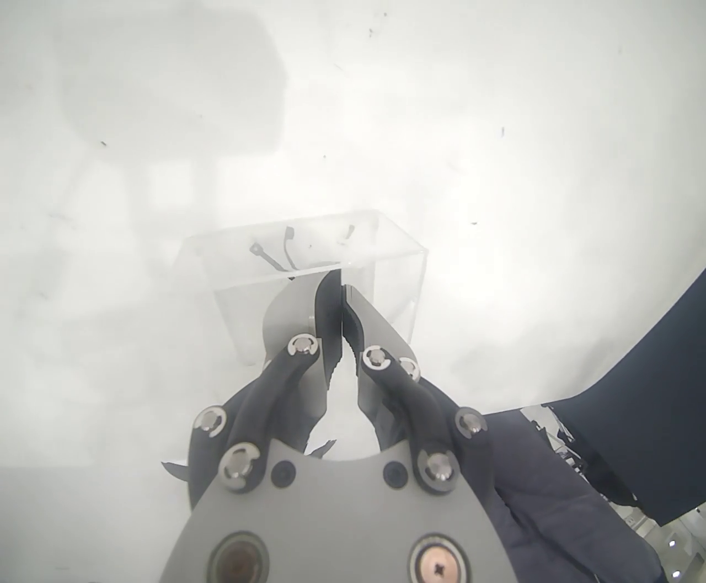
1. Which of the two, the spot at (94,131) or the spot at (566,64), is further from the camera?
spot at (566,64)
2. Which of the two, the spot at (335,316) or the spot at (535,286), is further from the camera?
spot at (535,286)
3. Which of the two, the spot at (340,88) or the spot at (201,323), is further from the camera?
spot at (201,323)
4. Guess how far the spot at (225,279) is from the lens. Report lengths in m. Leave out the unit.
0.128
